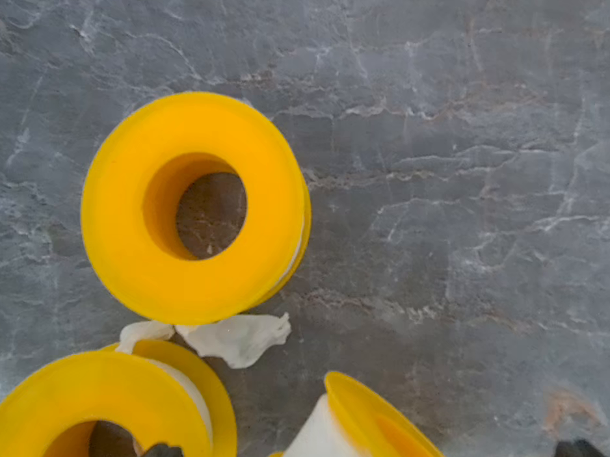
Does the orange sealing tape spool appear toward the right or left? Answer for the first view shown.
left

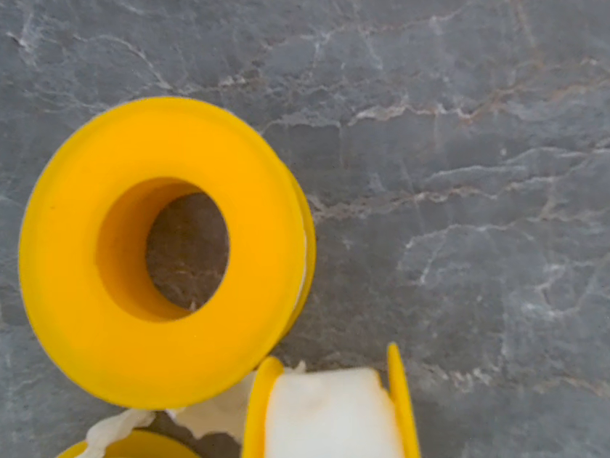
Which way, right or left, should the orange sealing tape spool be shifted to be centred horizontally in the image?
right

